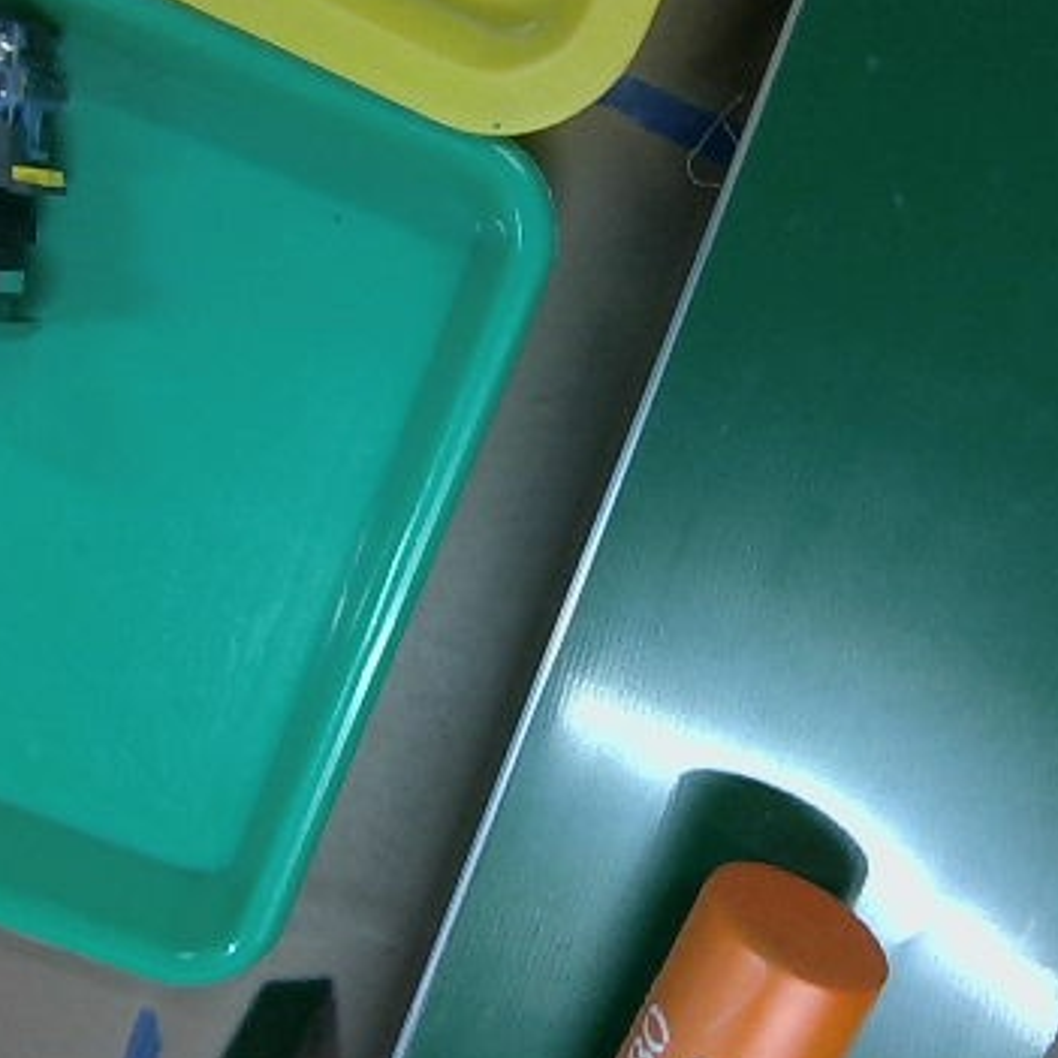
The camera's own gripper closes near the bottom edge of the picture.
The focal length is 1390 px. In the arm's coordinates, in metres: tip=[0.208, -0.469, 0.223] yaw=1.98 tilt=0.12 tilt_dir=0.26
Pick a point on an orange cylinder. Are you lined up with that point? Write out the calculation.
Orange cylinder: pixel (761, 996)
Spot straight below the gripper: (717, 611)
Error right in the picture: about 0.008 m
Error up in the picture: about -0.077 m
Picture right, in the arm's axes = (cos(yaw), sin(yaw)) = (cos(1.98), sin(1.98)) = (-0.398, 0.917)
Picture up, in the arm's axes = (-sin(yaw), cos(yaw)) = (-0.917, -0.398)
Move = error right * picture right + error up * picture up = 0.008 * (-0.398, 0.917) + (-0.077) * (-0.917, -0.398) = (0.067, 0.038) m
Goal = tip + move = (0.208, -0.469) + (0.067, 0.038) = (0.275, -0.431) m
Length of the move = sqrt(0.067^2 + 0.038^2) = 0.077 m
Lined up (within 0.02 m)? 0.077 >= 0.02, so no
